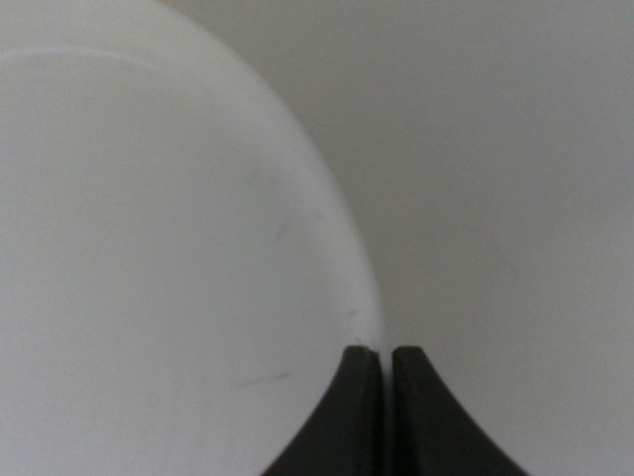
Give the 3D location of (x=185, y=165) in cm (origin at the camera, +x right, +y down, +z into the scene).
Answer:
(-3.3, -1.8, 15.3)

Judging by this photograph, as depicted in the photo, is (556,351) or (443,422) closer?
(443,422)

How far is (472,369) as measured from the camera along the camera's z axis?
153 mm

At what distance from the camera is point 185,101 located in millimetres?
155

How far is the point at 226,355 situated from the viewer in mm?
151

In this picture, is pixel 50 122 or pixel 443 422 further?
pixel 50 122

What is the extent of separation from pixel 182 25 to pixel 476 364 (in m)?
0.12

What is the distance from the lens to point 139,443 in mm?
155

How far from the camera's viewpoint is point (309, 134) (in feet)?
0.53

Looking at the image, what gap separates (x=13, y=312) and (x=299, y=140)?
0.09m

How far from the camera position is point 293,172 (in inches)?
6.07

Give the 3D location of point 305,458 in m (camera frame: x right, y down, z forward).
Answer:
(-0.001, 0.029, 0.078)

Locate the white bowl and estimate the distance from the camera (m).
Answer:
(124, 238), 0.156 m

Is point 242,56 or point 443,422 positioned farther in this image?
point 242,56

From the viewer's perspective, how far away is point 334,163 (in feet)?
0.52

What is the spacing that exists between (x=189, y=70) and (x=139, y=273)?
5.4 centimetres

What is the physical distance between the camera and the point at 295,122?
162mm
